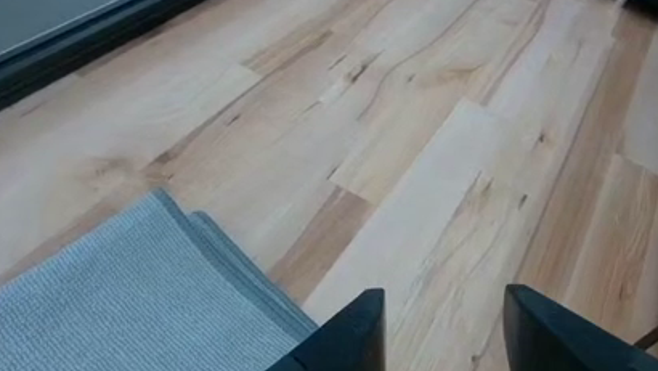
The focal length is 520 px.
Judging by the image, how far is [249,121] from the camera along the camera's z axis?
14.85 inches

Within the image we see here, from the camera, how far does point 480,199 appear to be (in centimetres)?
35.7

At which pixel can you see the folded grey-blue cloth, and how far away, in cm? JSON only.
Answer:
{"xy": [71, 328], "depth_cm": 24.2}

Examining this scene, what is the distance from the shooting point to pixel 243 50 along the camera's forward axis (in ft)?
1.407

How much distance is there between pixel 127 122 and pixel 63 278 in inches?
5.30

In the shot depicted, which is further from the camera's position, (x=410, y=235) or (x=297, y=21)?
(x=297, y=21)

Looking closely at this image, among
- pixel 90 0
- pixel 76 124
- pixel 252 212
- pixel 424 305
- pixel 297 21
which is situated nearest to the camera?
pixel 424 305

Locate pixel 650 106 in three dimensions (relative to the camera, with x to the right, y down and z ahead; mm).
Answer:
(306, -76, 464)

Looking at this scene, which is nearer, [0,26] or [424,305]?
[424,305]

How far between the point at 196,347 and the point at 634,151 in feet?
1.242

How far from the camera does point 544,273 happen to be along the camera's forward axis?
321 millimetres

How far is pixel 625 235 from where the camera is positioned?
352 millimetres

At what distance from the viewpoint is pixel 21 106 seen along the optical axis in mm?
355

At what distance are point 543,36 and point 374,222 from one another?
319 millimetres

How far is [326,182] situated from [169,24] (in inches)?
7.68

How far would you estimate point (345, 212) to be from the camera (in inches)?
13.16

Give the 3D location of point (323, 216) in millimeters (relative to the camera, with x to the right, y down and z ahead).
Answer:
(-3, 19, 330)

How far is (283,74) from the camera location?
41.6 centimetres
